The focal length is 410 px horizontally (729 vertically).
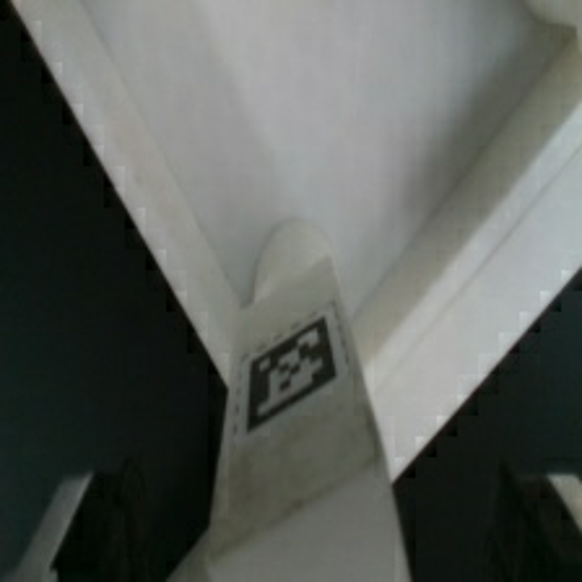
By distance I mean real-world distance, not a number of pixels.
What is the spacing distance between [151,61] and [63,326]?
7.3cm

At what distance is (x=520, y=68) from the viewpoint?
0.472ft

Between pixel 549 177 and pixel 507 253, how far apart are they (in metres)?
0.017

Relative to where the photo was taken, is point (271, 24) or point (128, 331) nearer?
point (271, 24)

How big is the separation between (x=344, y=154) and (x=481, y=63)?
5.0 cm

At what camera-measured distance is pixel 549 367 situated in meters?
0.172

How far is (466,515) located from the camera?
187 millimetres

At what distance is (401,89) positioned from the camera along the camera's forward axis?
14.5cm

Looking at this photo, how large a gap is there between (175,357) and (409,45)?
0.113m

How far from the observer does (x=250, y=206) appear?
15.3 centimetres

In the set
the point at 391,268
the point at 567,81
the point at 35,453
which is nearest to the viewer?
the point at 567,81

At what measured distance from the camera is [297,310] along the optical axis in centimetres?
11.5

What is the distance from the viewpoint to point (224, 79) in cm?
14.3

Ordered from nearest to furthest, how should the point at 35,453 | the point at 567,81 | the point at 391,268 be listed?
1. the point at 567,81
2. the point at 391,268
3. the point at 35,453

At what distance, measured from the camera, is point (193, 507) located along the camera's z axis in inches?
7.32

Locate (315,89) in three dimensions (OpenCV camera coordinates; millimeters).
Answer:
(7, -39, 145)

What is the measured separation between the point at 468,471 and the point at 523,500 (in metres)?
0.116

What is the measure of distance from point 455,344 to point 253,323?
0.067 metres

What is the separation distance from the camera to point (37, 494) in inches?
7.23

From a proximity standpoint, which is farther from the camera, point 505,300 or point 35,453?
point 35,453

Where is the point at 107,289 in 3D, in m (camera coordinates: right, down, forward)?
(-0.074, 0.001, 0.164)

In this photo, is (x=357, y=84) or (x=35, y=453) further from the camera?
(x=35, y=453)

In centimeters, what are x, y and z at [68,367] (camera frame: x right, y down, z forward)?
(-9.4, 1.9, 17.1)
